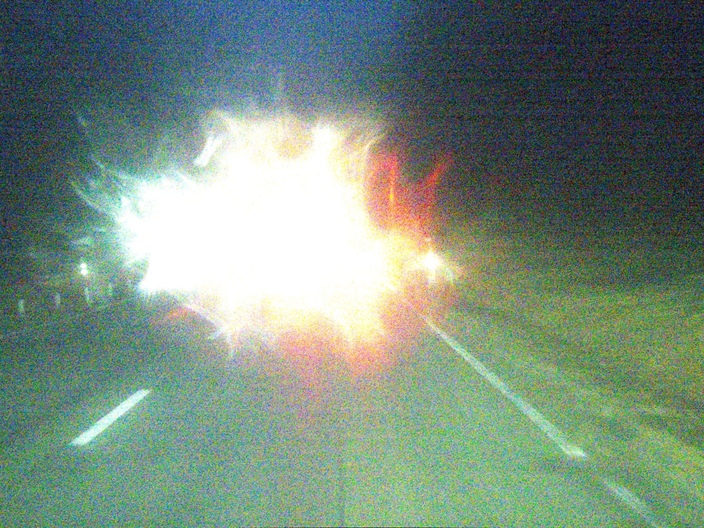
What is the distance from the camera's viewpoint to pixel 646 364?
54.3ft

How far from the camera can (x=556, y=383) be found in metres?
14.7

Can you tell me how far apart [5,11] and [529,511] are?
129 ft

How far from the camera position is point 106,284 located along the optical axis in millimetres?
38748

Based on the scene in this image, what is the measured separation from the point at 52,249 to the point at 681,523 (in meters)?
39.4

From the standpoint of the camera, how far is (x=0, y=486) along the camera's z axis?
9.51m

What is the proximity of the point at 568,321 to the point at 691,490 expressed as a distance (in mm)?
14271

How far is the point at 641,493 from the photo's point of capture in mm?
9066

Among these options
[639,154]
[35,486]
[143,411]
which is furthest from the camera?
[639,154]

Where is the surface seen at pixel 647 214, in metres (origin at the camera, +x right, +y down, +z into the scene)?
(6.67, -1.11, 34.07)

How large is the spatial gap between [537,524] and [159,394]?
7198 mm

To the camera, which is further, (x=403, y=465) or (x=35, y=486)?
(x=403, y=465)

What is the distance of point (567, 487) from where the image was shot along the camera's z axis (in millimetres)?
9384

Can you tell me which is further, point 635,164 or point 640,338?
point 635,164

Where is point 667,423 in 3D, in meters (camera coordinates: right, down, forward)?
(2.42, 1.22, 11.53)

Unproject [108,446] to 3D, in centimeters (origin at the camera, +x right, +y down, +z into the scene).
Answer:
(-186, 138, 1150)

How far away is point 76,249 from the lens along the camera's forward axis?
3873 cm

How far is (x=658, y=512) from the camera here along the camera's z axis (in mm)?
8435

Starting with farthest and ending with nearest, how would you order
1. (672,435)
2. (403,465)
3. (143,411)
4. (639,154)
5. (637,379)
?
1. (639,154)
2. (637,379)
3. (143,411)
4. (672,435)
5. (403,465)

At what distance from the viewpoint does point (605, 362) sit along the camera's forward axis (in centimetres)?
1785

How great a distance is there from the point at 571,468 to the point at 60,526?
12.5 feet

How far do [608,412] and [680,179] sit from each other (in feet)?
73.3

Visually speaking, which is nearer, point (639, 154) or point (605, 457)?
point (605, 457)
